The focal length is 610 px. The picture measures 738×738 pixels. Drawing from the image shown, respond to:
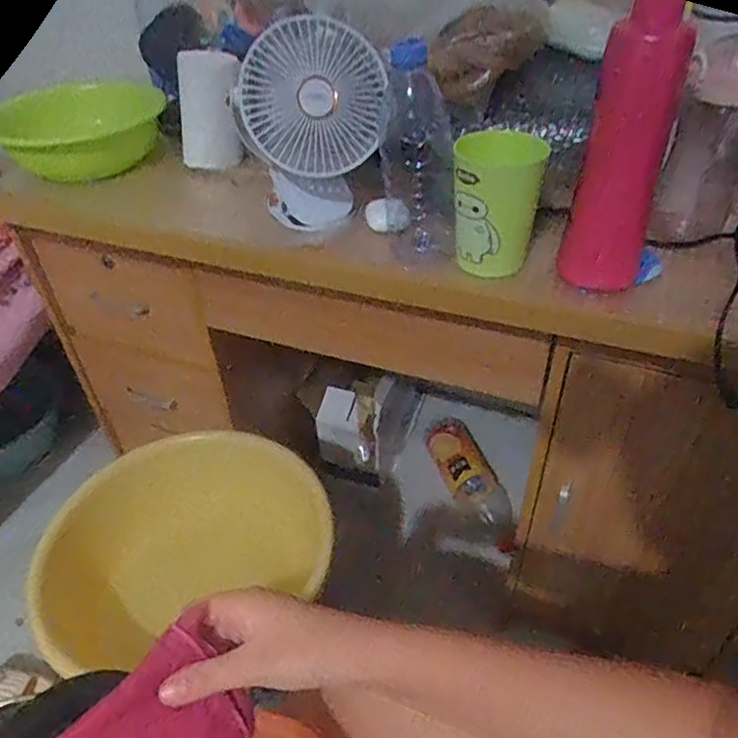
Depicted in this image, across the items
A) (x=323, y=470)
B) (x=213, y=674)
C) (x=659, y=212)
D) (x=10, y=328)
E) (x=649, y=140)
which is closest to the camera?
(x=213, y=674)

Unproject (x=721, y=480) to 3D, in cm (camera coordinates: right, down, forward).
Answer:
(41.1, 13.0, 70.7)

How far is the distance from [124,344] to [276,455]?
0.324m

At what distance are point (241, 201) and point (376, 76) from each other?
0.241 metres

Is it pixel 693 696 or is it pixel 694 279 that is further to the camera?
pixel 694 279

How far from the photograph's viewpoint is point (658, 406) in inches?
24.92

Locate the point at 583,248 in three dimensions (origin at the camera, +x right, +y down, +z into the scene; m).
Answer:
(0.284, -0.159, 0.800)

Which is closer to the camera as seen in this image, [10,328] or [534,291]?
[534,291]

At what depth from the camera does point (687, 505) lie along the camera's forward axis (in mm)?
762

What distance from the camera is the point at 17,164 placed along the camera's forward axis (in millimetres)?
771

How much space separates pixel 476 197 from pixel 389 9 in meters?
0.362

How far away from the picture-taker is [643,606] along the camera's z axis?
0.917 metres

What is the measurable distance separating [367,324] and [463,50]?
306 millimetres

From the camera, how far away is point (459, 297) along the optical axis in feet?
1.965

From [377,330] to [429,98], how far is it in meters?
0.284

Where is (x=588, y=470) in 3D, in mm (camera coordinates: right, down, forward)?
(279, 130, 771)

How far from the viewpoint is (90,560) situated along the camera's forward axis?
34.30 inches

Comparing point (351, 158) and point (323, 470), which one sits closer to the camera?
point (351, 158)

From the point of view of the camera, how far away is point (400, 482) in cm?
129.0

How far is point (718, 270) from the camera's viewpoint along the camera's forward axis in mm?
551

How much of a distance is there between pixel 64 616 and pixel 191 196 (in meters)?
0.606

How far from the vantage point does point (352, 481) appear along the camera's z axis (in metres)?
1.281

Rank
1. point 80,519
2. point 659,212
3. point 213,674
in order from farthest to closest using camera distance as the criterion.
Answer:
1. point 80,519
2. point 659,212
3. point 213,674
